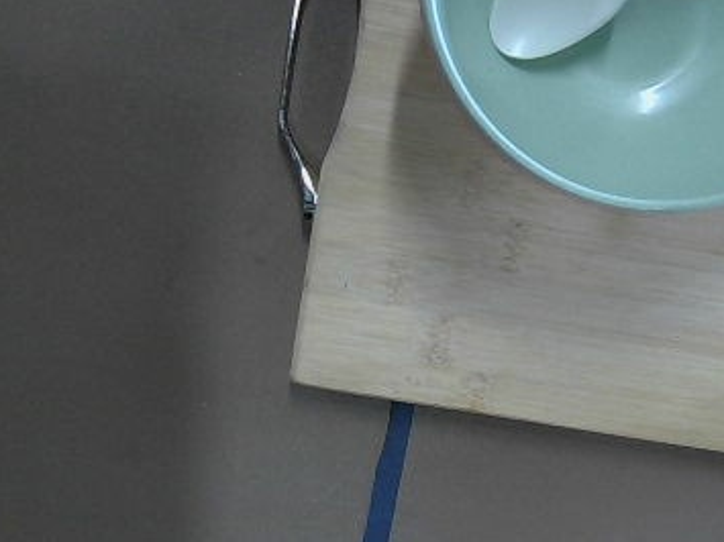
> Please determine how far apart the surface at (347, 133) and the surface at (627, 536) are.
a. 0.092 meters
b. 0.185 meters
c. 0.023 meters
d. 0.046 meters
b
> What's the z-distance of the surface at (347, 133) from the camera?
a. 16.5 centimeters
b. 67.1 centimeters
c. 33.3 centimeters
c
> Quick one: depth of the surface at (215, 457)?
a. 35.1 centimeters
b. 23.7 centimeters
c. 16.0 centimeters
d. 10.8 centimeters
a
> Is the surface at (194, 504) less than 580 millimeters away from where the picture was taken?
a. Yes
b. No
a
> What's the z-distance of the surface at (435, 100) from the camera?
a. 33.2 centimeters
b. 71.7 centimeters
a
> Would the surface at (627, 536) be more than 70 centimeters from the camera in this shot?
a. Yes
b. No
b
